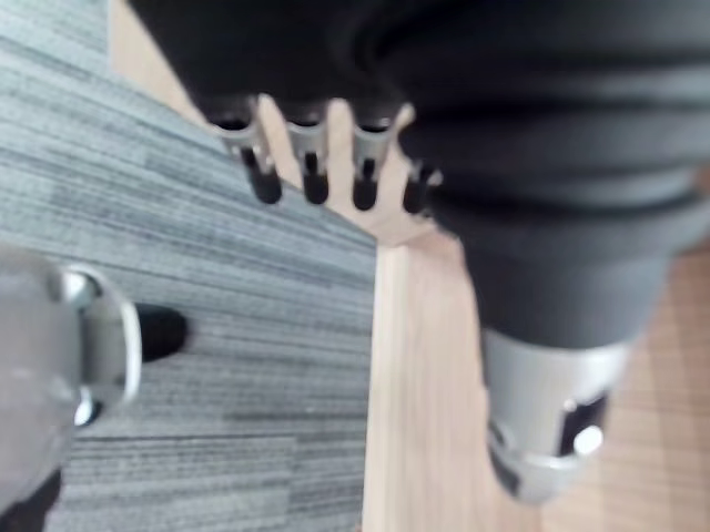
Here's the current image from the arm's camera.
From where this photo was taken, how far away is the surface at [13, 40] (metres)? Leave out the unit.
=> 0.359
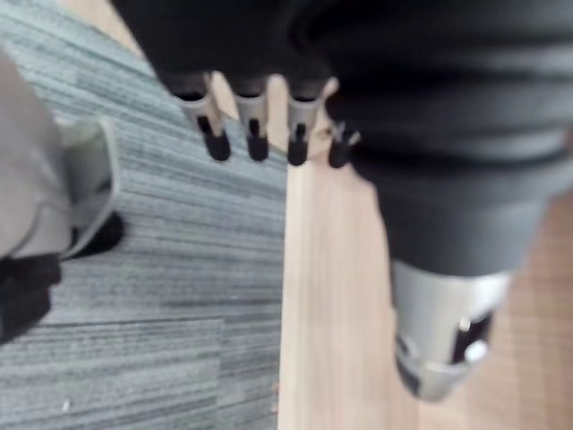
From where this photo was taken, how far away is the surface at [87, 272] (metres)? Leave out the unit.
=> 0.340
